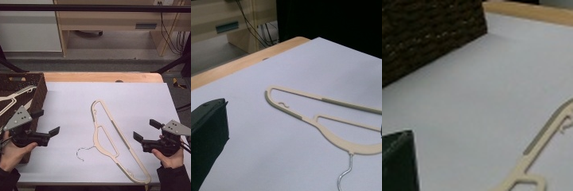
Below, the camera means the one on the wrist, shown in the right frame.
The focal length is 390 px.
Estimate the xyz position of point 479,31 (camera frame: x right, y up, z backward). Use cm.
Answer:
(0.5, 9.4, -58.8)

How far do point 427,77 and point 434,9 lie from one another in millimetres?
91

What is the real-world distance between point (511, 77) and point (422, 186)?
18.2cm

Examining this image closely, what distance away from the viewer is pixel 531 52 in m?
0.510

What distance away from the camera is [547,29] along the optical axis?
56.3 centimetres

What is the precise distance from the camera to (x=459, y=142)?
0.382 meters

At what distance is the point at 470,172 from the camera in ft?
1.117

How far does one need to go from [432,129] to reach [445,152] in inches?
1.81

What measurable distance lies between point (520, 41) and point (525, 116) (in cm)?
18.5

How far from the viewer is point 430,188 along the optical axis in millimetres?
336

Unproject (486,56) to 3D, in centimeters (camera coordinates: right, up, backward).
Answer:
(1.4, 5.2, -53.5)

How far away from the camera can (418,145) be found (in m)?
0.397

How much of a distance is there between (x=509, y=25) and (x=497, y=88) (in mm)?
185

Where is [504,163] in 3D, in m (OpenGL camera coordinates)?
(0.024, -0.059, -0.339)

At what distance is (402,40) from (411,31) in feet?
0.056

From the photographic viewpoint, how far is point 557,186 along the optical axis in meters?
0.297

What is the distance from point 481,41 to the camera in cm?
57.9

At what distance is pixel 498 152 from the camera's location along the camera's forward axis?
35.4 cm
